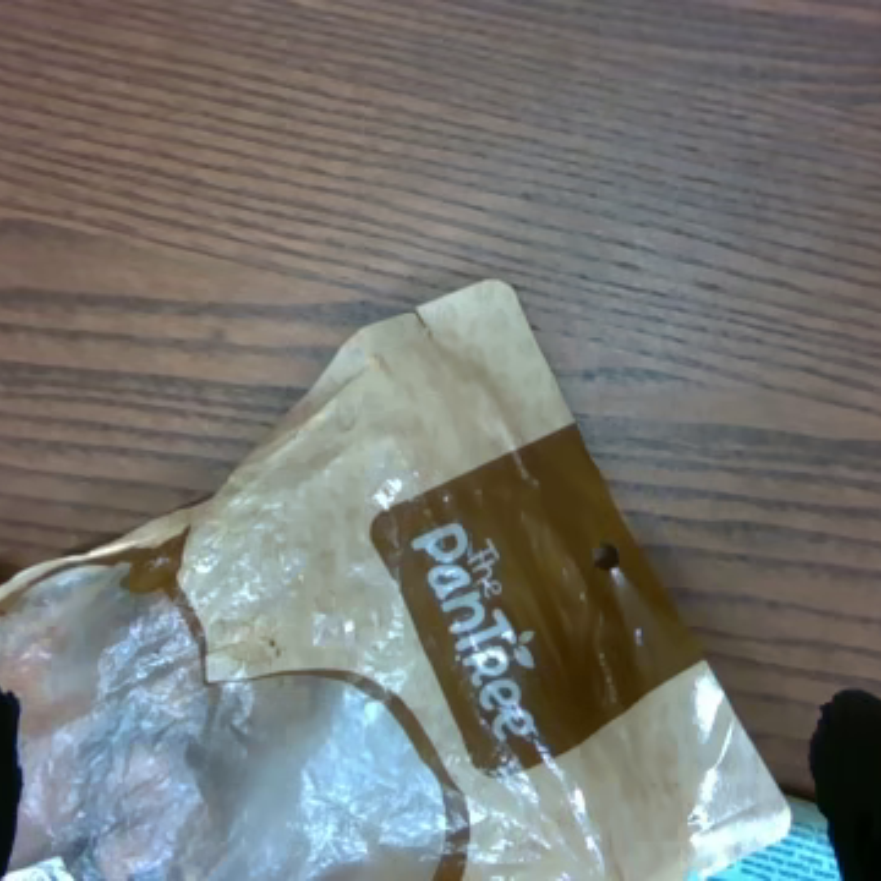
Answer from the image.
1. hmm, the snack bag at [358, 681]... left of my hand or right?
Left
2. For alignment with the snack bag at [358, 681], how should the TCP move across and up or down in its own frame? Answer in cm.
1.9 cm left and 6.4 cm down
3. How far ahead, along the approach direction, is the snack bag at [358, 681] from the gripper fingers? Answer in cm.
8.0 cm
